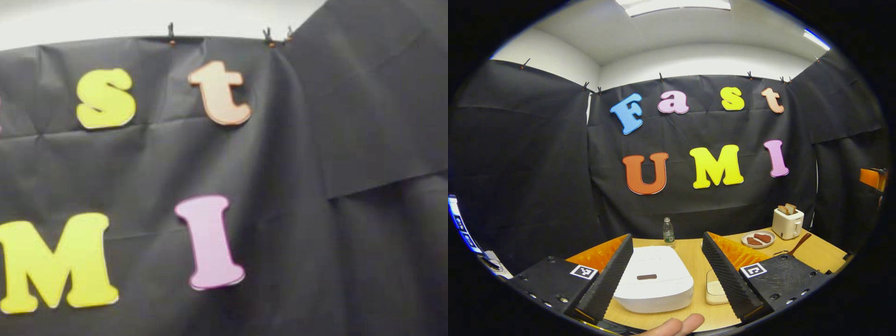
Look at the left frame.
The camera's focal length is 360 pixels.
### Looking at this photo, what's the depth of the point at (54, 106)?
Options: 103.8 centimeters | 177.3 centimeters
103.8 centimeters

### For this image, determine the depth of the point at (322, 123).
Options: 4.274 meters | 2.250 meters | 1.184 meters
1.184 meters

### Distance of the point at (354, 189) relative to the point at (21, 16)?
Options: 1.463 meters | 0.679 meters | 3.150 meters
1.463 meters

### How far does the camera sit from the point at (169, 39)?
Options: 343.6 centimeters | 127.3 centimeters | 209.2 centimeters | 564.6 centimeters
127.3 centimeters

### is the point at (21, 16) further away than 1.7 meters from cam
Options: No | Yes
No

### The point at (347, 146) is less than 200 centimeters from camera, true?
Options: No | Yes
Yes

